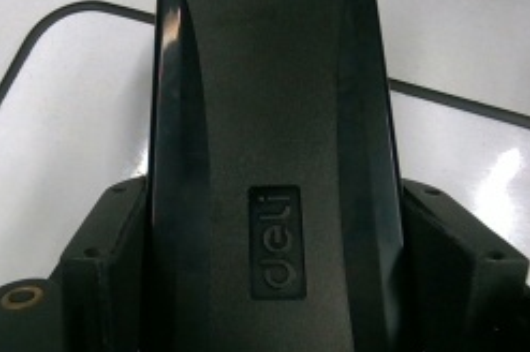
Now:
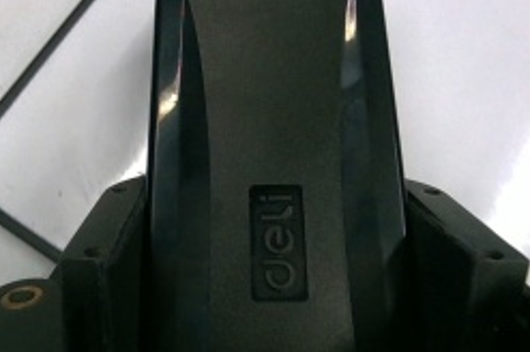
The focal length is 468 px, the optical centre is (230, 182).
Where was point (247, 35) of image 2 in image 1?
moved
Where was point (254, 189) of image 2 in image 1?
moved
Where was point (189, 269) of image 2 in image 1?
moved
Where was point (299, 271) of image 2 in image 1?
moved
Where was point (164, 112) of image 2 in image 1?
moved
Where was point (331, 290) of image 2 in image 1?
moved
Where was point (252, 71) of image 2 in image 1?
moved
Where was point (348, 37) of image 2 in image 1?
moved
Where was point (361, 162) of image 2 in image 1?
moved
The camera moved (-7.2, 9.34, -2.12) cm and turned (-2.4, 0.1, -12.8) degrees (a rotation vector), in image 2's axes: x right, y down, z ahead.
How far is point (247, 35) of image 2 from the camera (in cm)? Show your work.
Same point in image 1: it moved, so can't triangulate
Depth by eye ≈ 9.1 cm
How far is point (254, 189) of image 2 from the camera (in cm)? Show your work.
Same point in image 1: it moved, so can't triangulate
Depth by eye ≈ 8.2 cm
